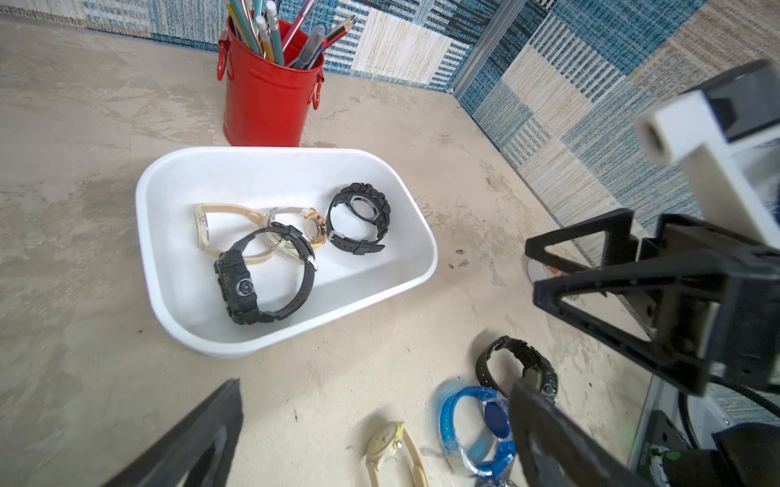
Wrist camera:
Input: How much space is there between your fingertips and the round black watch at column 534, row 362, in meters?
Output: ~0.286 m
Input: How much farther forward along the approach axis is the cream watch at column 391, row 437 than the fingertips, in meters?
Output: ~0.058 m
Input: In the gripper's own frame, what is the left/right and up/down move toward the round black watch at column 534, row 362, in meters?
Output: Right 0.177 m, down 0.168 m
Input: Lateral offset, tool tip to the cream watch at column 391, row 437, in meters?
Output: Right 0.011 m
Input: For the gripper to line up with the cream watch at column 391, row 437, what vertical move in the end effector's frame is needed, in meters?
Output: Down 0.134 m
